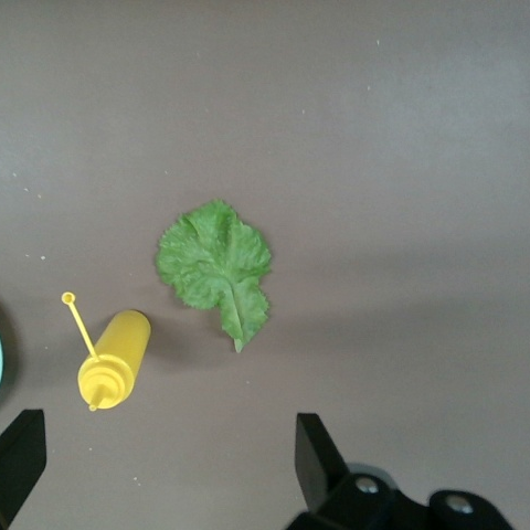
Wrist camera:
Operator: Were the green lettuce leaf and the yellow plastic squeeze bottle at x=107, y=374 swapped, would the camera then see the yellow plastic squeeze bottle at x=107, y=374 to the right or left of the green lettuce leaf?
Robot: right
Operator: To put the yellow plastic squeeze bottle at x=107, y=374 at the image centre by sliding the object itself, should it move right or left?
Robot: right
